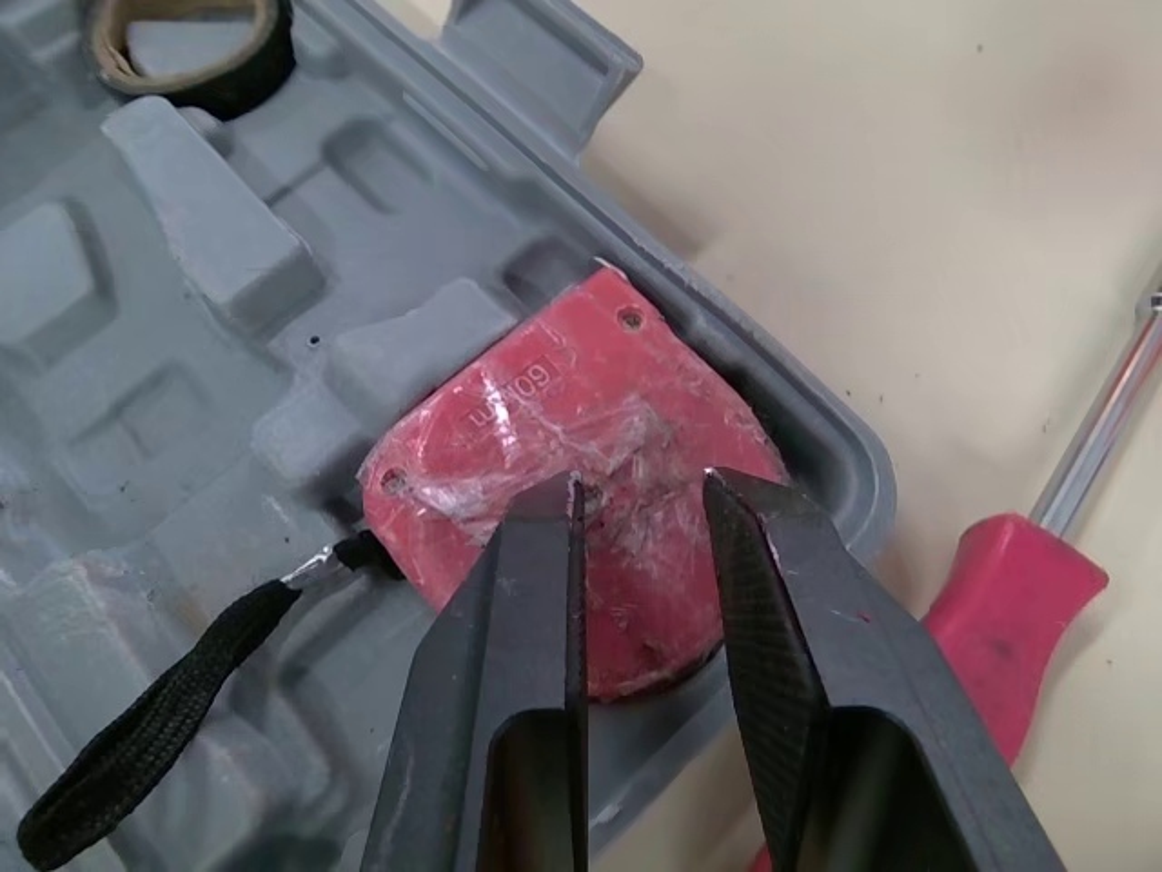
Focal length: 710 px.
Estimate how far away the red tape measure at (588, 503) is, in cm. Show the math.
Actual size ≈ 5.5 cm
Endpoints: (467, 365), (714, 648)
Apparent size = √((714 − 467)² + (648 − 365)²) = 376 px
Depth = focal length × actual size ÷ apparent size = 710 × 5.5 ÷ 376 = 10.4 cm
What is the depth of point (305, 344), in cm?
12.2
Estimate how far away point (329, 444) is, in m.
0.111
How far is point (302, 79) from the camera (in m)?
0.140
